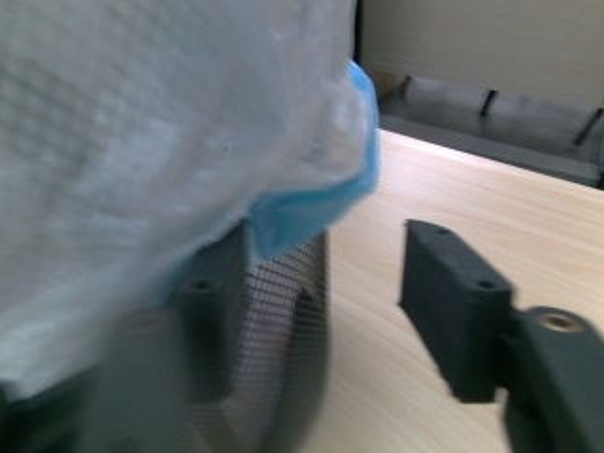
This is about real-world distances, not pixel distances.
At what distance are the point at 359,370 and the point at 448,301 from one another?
7.84 inches

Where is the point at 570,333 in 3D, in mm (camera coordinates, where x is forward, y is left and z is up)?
(65, -42, -17)

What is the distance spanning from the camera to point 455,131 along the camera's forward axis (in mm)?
1758

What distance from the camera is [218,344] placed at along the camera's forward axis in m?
0.076

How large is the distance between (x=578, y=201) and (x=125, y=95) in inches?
15.54

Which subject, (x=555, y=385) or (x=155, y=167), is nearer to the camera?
(x=555, y=385)

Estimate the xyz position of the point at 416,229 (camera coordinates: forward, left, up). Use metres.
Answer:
(0.095, -0.026, -0.001)

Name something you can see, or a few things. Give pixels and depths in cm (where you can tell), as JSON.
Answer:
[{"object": "mesh", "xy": [287, 312]}, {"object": "bag", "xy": [82, 142], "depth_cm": 7.7}]

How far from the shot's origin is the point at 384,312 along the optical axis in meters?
0.295

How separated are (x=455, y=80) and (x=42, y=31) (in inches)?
67.96

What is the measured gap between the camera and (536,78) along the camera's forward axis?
1380mm

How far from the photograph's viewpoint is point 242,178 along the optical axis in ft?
0.316

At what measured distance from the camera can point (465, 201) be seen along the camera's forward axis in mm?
380

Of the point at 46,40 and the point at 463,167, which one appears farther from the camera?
the point at 463,167

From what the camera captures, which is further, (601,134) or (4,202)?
(601,134)

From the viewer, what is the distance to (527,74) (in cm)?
139.6

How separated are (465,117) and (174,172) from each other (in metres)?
1.951

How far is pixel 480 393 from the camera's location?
7.8cm
